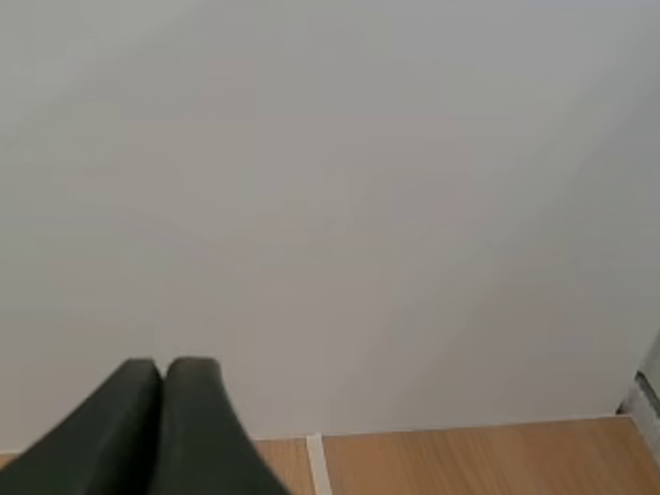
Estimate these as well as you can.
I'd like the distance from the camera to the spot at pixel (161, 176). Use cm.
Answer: Roughly 45.8 cm from the viewpoint.
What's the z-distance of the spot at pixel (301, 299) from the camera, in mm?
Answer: Roughly 549 mm from the viewpoint.
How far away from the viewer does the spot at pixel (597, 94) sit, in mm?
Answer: Roughly 478 mm.
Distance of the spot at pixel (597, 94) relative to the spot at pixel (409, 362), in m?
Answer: Close to 0.240 m.
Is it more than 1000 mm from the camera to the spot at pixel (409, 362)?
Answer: no
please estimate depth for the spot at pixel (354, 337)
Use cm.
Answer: 58.6 cm, roughly.
